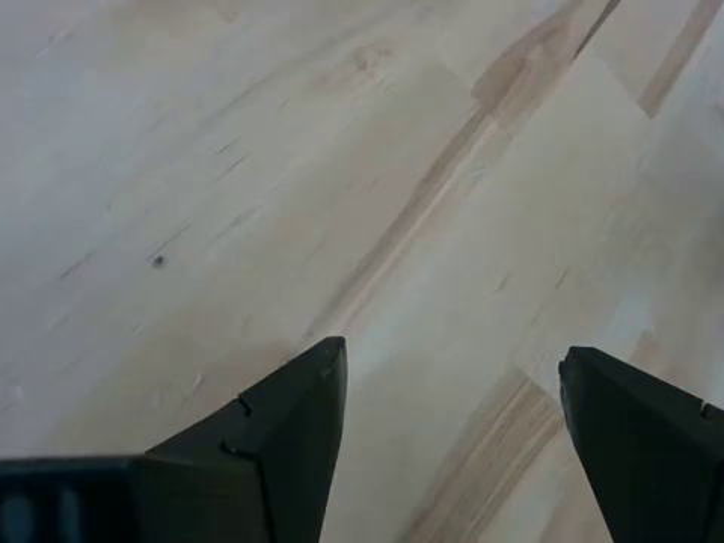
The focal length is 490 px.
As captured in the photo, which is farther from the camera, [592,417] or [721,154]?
[721,154]

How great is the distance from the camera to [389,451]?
14.0cm

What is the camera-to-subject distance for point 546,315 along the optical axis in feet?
0.54

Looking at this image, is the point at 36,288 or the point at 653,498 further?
the point at 36,288

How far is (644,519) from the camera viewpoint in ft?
0.23

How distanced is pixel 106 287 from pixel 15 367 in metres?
0.03

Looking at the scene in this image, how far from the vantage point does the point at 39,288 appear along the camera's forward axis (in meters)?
0.12

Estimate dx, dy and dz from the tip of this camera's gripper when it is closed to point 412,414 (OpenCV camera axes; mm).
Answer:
(-7, 22, 36)

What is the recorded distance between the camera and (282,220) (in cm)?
14.1

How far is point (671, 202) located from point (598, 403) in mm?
150

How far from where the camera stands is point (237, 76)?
0.14 meters

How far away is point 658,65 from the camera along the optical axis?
205 millimetres

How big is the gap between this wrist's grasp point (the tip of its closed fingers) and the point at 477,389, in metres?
0.05

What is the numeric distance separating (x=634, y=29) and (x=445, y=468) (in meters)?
0.20

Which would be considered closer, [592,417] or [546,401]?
[592,417]

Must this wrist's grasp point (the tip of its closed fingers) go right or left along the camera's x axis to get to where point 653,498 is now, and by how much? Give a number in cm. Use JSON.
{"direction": "right", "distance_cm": 2.2}

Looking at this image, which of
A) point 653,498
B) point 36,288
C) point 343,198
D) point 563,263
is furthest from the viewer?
point 563,263

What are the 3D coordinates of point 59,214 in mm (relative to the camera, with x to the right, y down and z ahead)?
(-72, -14, 125)

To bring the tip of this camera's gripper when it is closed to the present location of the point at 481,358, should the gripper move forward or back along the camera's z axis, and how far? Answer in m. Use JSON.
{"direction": "forward", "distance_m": 0.046}

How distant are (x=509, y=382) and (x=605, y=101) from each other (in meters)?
0.12

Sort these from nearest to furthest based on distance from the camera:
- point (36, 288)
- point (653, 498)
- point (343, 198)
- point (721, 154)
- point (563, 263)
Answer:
point (653, 498) < point (36, 288) < point (343, 198) < point (563, 263) < point (721, 154)

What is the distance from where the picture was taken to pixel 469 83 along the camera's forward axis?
17.0cm

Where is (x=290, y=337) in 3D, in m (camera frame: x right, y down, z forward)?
(-0.019, 0.018, 0.137)

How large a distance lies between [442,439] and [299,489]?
80mm

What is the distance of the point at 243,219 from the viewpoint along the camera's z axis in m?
0.14

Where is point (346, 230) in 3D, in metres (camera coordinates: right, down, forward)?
(-0.004, -0.012, 0.147)

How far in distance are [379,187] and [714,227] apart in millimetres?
158
